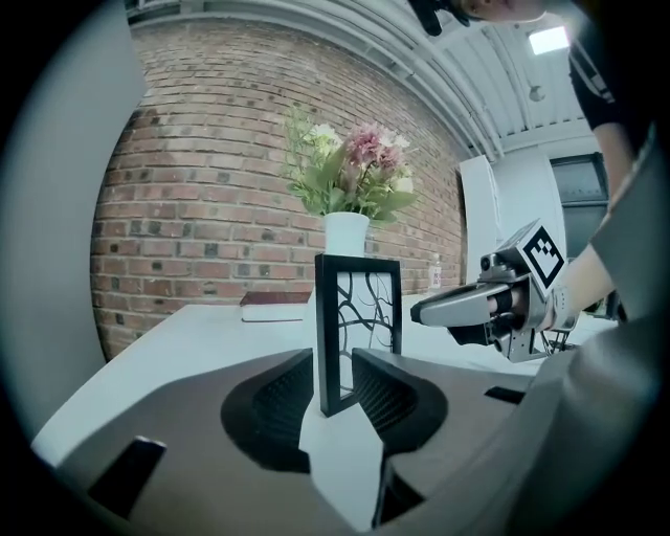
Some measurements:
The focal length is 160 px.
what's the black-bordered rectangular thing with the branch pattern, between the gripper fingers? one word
frame
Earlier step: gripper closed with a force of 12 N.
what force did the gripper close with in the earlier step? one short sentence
The gripper closed with a force of 12 N.
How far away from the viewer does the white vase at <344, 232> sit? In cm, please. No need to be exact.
17
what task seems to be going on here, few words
placing or picking up a picture frame
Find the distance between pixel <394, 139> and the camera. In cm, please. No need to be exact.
11
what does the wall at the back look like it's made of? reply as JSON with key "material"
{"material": "brick"}
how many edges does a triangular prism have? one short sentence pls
A triangular prism has 9 edges.
